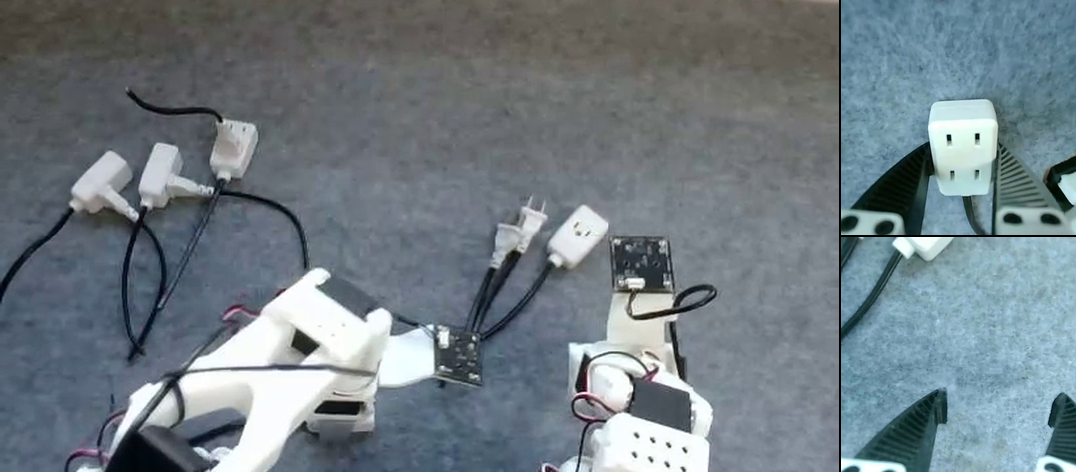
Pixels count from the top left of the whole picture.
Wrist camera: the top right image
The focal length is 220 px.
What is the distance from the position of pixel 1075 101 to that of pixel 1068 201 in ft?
0.22

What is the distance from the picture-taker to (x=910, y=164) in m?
0.10

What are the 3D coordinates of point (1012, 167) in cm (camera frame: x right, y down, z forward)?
(2.5, 2.3, 10.4)

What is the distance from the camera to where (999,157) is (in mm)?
110

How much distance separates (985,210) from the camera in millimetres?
159

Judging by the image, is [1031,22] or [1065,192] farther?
[1065,192]

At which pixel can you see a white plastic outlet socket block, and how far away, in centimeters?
(963,129), 9.7 centimeters

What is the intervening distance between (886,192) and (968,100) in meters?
0.05

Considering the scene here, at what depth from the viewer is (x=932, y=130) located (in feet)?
0.32

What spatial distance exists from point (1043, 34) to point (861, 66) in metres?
0.08

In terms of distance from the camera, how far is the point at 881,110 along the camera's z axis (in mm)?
102

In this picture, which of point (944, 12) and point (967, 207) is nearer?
point (944, 12)

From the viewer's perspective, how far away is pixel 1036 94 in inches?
4.35

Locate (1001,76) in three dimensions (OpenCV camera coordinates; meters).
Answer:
(0.020, -0.019, 0.102)

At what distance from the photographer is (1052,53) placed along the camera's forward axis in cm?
10.0

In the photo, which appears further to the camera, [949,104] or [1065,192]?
[1065,192]

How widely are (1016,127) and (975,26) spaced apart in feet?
0.19

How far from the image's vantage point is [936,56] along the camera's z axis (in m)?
0.09
